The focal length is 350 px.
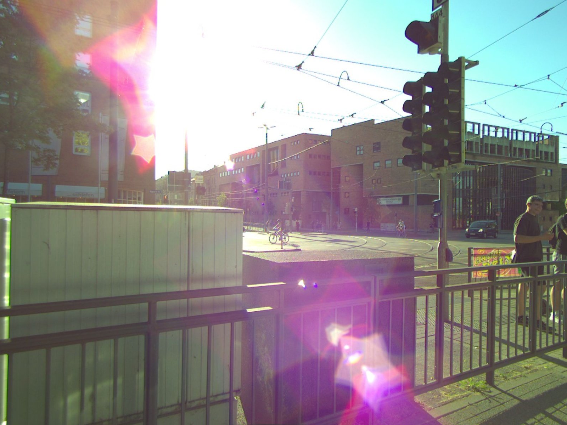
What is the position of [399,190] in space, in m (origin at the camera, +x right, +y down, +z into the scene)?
(21.45, -3.91, 65.32)

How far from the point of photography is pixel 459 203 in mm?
66496

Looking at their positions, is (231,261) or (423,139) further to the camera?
(231,261)

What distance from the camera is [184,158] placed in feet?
106

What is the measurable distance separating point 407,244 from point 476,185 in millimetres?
53271

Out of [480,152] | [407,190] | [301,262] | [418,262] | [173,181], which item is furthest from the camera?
[480,152]

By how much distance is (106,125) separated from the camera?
45.2 feet

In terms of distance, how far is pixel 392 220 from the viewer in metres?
65.9

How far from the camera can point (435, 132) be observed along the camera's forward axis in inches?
187

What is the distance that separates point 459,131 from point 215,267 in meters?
8.18

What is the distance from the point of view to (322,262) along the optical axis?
12.3 metres

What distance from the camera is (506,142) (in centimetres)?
7468

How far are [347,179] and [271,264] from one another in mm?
64853

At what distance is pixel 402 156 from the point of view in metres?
5.49

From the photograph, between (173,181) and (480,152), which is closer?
(173,181)

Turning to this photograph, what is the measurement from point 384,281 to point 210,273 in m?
4.69

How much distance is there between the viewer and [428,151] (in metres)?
5.00

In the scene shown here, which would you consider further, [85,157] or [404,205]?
[404,205]

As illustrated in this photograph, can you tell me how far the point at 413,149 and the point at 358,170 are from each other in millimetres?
70280

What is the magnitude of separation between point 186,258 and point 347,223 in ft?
208

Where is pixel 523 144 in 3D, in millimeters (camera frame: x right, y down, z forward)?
(50059, -13648, 75049)

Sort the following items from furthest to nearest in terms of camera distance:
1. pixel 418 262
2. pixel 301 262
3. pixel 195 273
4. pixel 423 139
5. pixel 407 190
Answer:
pixel 407 190
pixel 418 262
pixel 301 262
pixel 195 273
pixel 423 139

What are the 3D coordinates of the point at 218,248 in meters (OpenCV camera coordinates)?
(-3.41, 1.81, 18.02)
